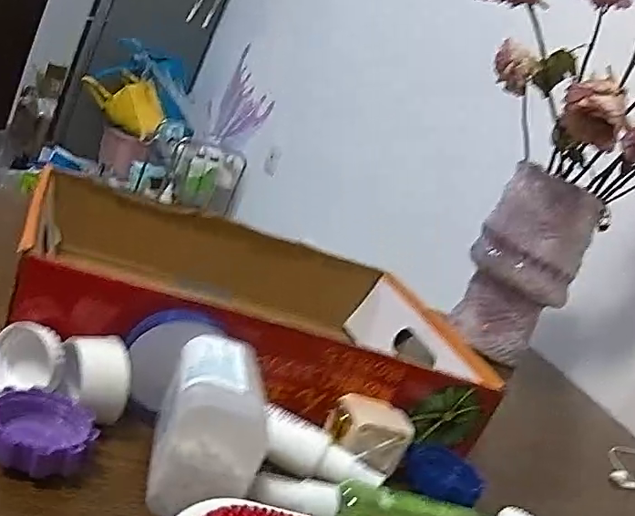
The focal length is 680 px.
Which is the more distant of the spot at pixel (541, 281) and the spot at pixel (363, 71)?
Answer: spot at pixel (363, 71)
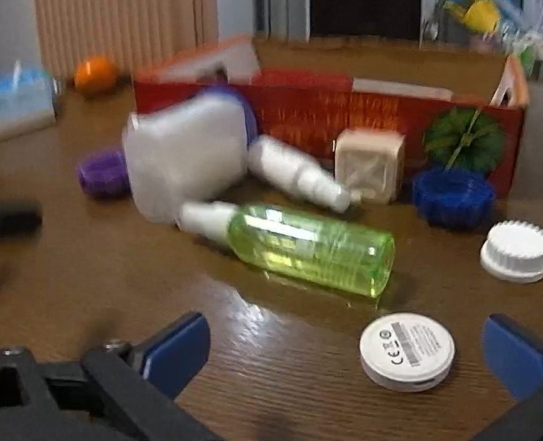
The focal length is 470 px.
Which is the more distant of the spot at pixel (257, 332) and the spot at pixel (188, 123)?
Answer: spot at pixel (188, 123)
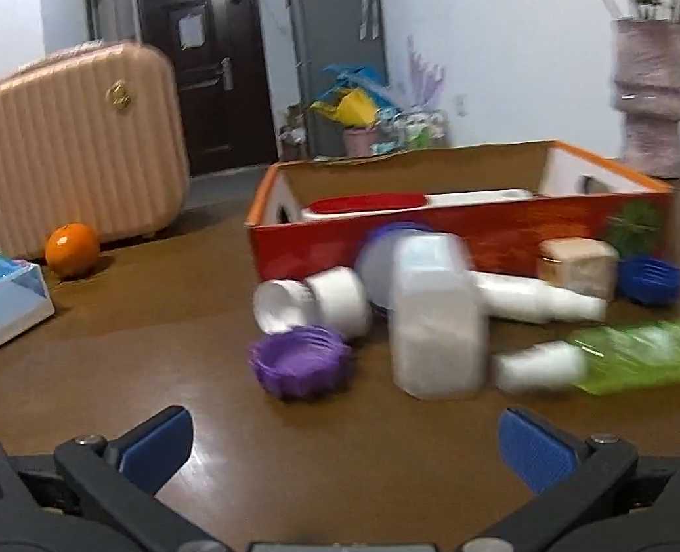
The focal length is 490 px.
Which is the more distant of the spot at pixel (505, 80) and the spot at pixel (533, 396)?
Answer: spot at pixel (505, 80)
